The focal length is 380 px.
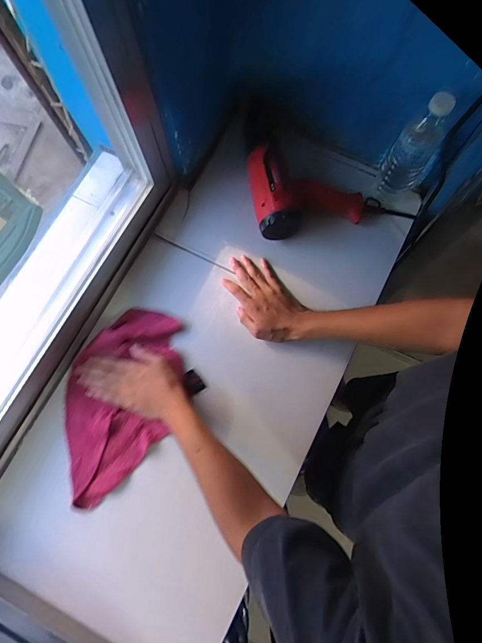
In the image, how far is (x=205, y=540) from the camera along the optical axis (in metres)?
0.575

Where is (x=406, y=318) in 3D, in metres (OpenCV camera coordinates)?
(0.211, -0.003, 0.480)

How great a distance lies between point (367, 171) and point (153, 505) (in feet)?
2.268

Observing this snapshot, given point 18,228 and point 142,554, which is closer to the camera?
point 18,228

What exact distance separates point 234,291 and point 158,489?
0.337 m

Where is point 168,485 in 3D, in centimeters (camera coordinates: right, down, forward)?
(-11.4, 25.6, 59.0)

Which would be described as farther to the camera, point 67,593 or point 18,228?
point 67,593

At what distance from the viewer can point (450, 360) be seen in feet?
1.254

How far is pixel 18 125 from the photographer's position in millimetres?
1908

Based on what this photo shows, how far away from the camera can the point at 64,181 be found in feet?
6.273

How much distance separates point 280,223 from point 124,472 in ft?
1.541

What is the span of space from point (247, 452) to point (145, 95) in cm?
54.1

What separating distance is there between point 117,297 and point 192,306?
12.9cm

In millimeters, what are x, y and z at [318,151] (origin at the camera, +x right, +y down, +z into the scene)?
(147, -324, 718)

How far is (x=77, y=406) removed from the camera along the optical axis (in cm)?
60.8

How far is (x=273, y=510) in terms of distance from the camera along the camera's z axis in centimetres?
43.0

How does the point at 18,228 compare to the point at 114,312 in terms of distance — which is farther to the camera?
the point at 114,312

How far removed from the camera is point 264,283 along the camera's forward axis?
64.0cm

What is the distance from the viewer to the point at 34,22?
0.461 m

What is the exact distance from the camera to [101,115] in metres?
0.590

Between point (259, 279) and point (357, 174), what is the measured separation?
289 millimetres
